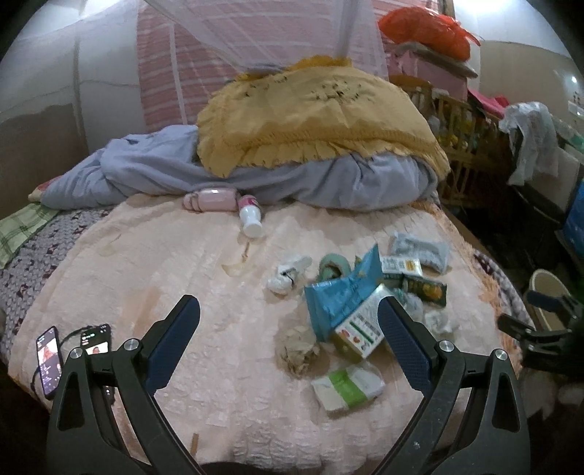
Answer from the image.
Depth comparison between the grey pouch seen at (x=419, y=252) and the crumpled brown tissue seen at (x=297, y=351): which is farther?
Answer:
grey pouch
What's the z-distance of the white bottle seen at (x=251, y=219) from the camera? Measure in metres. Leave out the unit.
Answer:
0.474
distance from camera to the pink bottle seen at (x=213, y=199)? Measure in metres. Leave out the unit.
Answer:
0.546
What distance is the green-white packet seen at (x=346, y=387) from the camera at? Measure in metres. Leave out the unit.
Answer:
0.209
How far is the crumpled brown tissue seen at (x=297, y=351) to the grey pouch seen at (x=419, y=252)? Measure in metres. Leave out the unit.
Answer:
0.292
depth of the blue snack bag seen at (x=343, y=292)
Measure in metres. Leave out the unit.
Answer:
0.258
